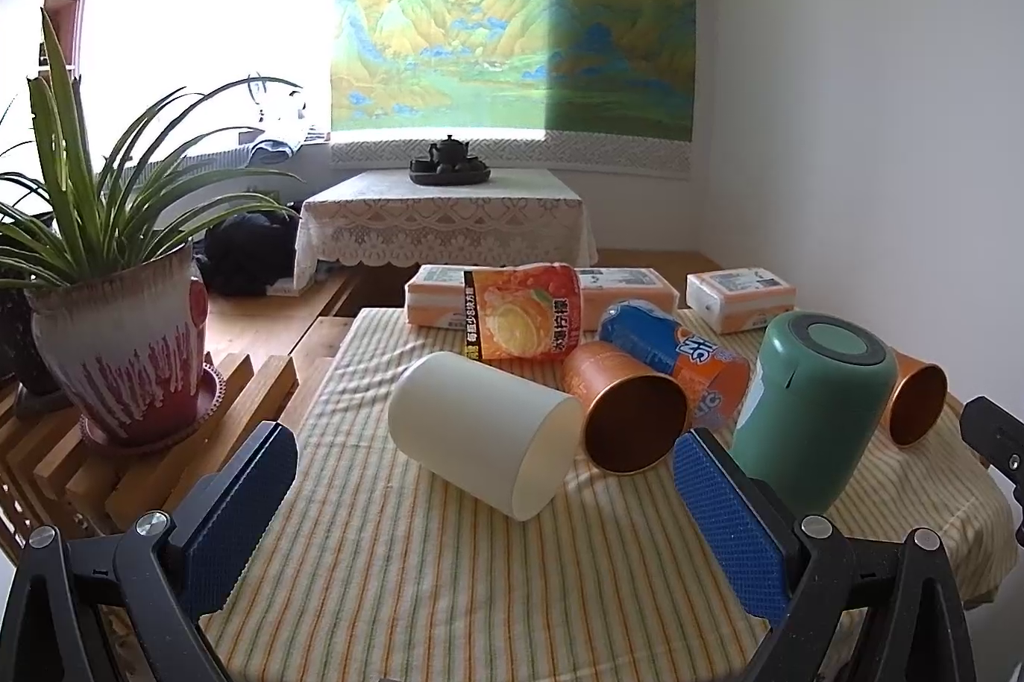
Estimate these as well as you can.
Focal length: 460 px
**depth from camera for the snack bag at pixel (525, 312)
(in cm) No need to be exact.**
Its depth is about 37 cm.

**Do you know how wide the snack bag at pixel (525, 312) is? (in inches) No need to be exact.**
That'd be about 4 in.

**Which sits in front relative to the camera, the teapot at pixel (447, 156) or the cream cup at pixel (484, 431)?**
The cream cup is nearer.

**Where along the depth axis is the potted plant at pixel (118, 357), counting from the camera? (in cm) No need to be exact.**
The potted plant at pixel (118, 357) sits about 23 cm away.

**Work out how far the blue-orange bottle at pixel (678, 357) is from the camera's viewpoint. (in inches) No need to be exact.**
It's about 12 in away.

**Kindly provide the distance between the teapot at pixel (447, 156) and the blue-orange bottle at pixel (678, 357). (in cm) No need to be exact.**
Close to 113 cm.

